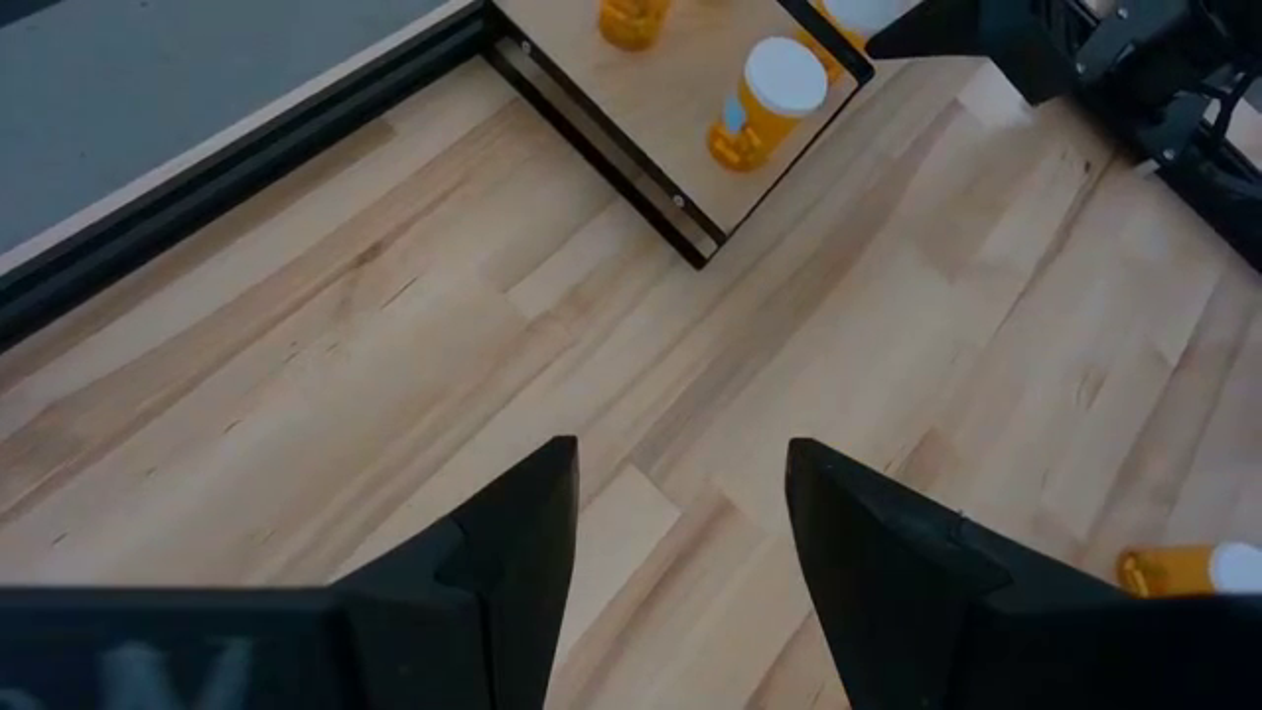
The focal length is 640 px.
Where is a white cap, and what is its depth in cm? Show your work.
Location: (785, 77)
Opposite edges: (755, 46), (817, 108)
Apparent size = √((817 - 755)² + (108 - 46)²) = 88 px
Real size ≈ 4.5 cm
Distance = focal length × real size / apparent size = 640 × 4.5 / 88 = 32.7 cm
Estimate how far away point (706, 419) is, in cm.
38.4
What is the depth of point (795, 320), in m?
0.420
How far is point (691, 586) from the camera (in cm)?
35.3
